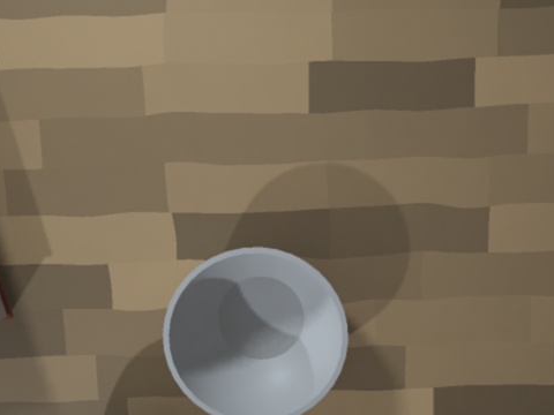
depth of the bowl at (255,334) = 256 millimeters
pixel (516,188) camera range = 243 millimeters
depth reading for pixel (531,359) = 252 millimeters
measured depth of pixel (412,231) = 249 millimeters
pixel (365,259) camera range = 252 millimeters
spatial distance the bowl at (255,334) to pixel (365,259) = 79 millimeters
pixel (317,142) depth (from camera) = 247 millimeters
